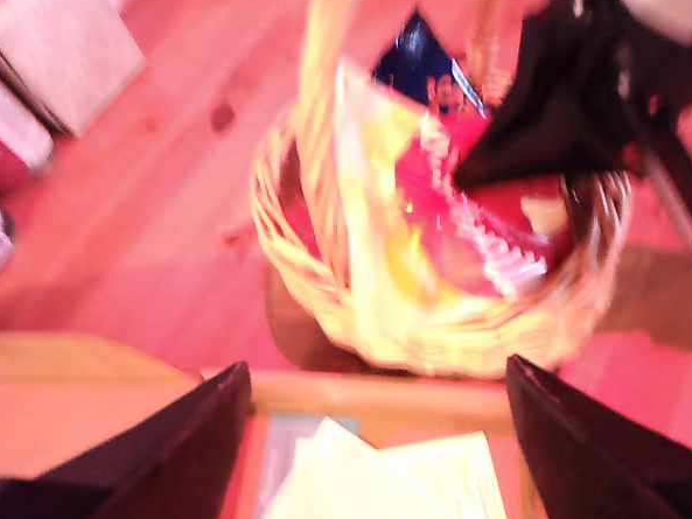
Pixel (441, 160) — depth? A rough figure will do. Maybe 26 cm.
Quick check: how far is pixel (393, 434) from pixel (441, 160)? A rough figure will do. They're about 18 cm apart.
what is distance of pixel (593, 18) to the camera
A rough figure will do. Somewhere near 21 cm.
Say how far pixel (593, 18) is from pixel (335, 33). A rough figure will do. They're about 10 cm apart.
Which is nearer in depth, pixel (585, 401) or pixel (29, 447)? Pretty sure it's pixel (585, 401).
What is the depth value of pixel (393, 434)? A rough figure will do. About 34 cm from the camera.
